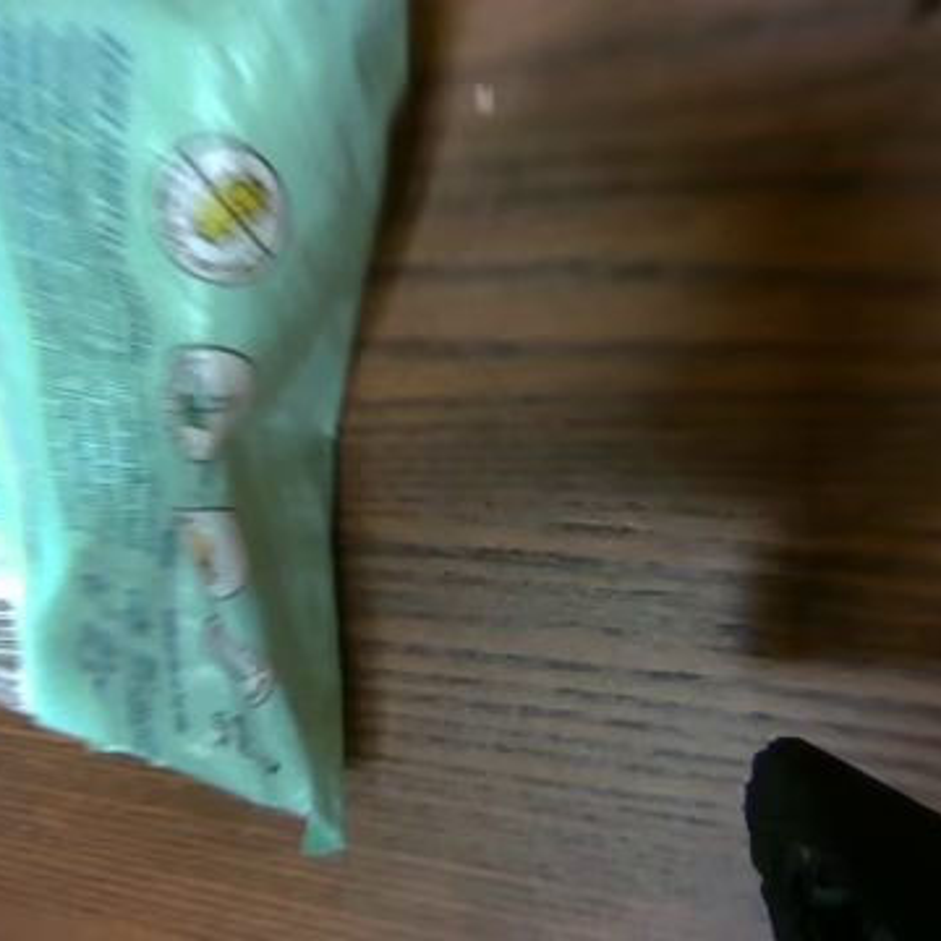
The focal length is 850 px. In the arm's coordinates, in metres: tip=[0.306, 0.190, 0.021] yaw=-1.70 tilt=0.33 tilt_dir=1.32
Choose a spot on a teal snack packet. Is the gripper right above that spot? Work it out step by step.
Teal snack packet: at (61, 406)
Spot straight below the gripper: (425, 626)
Error right in the picture ≈ -0.038 m
Error up in the picture ≈ 0.037 m
Picture right, in the arm's axes = (cos(yaw), sin(yaw)) = (cos(-1.70), sin(-1.70)) = (-0.129, -0.992)
Picture up, in the arm's axes = (-sin(yaw), cos(yaw)) = (0.992, -0.129)
Move = error right × picture right + error up × picture up = -0.038 × (-0.129, -0.992) + 0.037 × (0.992, -0.129) = (0.042, 0.033) m
New position = tip + move = (0.306, 0.190) + (0.042, 0.033) = (0.348, 0.223) m
Length of the move = √(0.042² + 0.033²) = 0.053 m
Lined up (within 0.02 m)? 0.053 ≥ 0.02, so no
